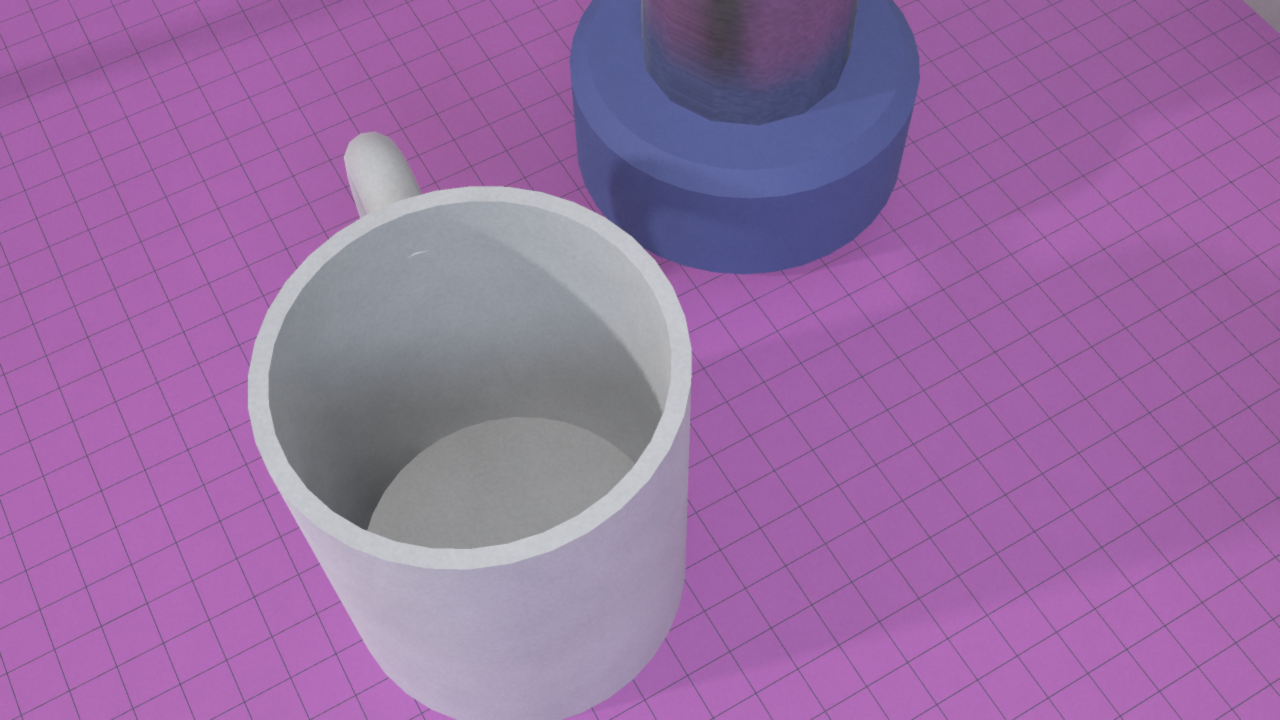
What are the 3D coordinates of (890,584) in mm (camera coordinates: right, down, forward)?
(48, 43, 266)

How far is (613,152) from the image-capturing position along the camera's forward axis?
283mm

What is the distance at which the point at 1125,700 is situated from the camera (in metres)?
0.254

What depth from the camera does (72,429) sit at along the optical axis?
0.287 metres

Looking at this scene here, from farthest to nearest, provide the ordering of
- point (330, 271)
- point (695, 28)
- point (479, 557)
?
1. point (695, 28)
2. point (330, 271)
3. point (479, 557)

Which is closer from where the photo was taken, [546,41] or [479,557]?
[479,557]

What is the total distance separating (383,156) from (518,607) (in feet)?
0.273

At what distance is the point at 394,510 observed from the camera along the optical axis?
0.272 metres

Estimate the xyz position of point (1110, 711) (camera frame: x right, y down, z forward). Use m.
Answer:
(0.086, 0.065, 0.253)

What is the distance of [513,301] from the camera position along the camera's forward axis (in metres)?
0.245

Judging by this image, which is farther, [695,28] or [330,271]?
[695,28]

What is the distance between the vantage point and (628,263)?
215 mm

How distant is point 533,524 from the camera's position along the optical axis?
0.885 feet

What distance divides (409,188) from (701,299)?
8.7 cm

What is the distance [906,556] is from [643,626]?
0.060 metres

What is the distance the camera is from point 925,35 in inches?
13.36

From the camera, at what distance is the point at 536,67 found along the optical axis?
1.103ft

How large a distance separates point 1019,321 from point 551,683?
131mm

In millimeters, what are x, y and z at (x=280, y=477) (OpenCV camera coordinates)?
(-51, 17, 195)

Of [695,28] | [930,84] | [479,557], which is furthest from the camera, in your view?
[930,84]

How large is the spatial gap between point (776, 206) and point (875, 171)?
0.024m

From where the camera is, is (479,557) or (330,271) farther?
(330,271)

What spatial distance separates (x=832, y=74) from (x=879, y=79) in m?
0.012
